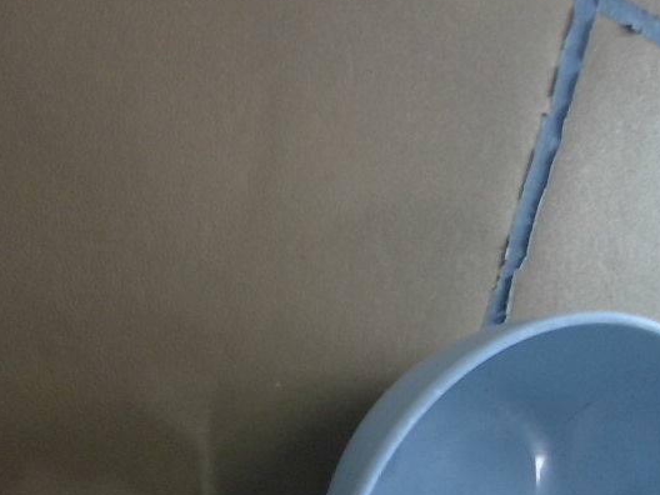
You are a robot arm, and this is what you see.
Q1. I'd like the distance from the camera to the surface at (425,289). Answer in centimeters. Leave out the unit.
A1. 22.5

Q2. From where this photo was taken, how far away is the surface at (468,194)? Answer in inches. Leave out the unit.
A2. 9.1

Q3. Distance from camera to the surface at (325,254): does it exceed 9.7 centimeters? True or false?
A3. true

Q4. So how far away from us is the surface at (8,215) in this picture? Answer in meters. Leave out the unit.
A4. 0.178

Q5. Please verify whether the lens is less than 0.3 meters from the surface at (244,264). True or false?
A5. true

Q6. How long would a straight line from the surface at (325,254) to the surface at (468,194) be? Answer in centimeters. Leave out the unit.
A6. 6.5

